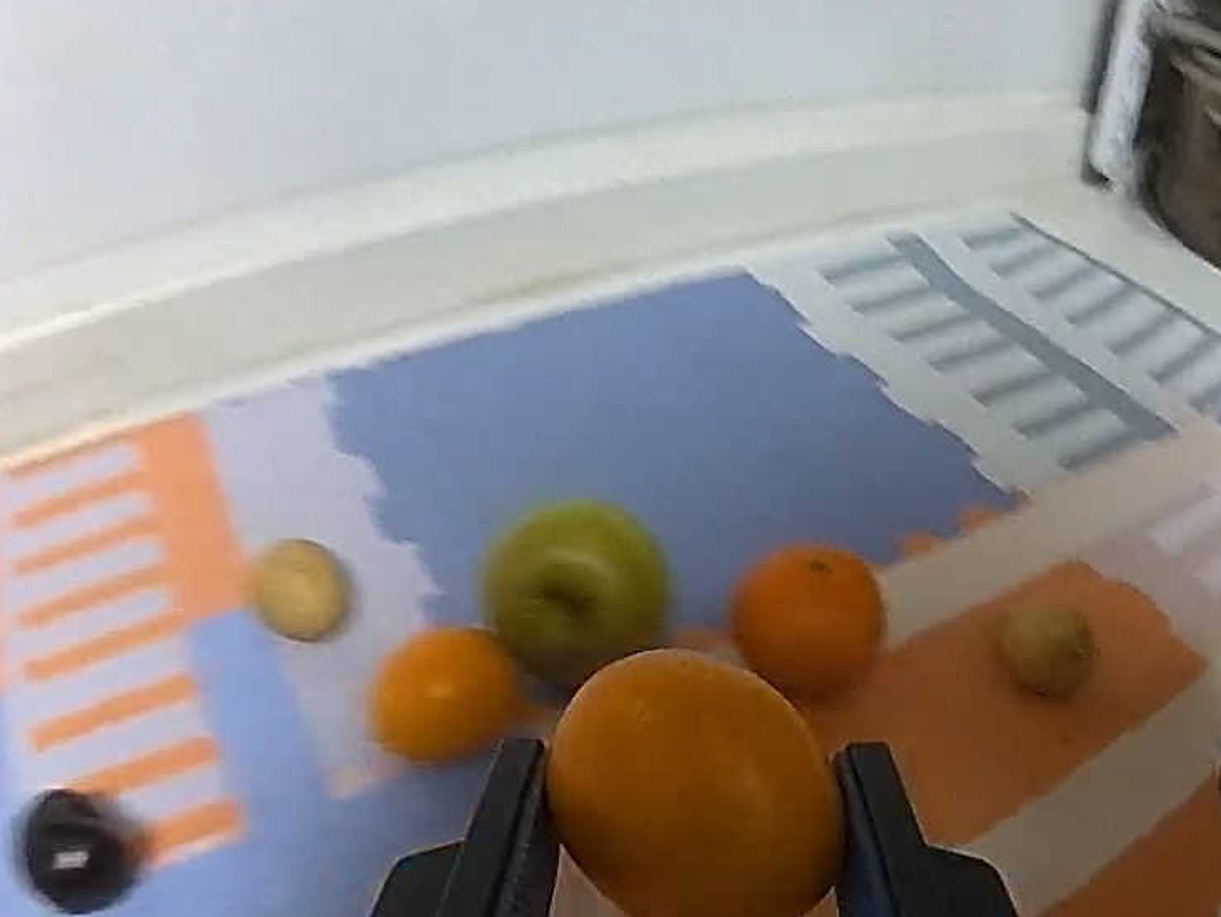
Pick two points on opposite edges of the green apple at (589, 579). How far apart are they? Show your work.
Actual size ≈ 4.6 cm
Opposite edges: (491, 631), (658, 544)
Size in pixels = √((658 − 491)² + (631 − 544)²) = 188 px
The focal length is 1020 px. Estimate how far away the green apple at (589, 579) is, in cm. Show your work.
Distance from the camera = focal length × actual size ÷ size in pixels = 1020 × 4.6 ÷ 188 = 25.0 cm
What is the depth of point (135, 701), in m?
0.248
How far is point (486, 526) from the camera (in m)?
0.312
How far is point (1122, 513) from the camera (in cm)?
33.4
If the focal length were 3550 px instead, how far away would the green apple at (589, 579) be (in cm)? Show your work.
Distance from the camera = focal length × actual size ÷ size in pixels = 3550 × 4.6 ÷ 188 = 86.9 cm
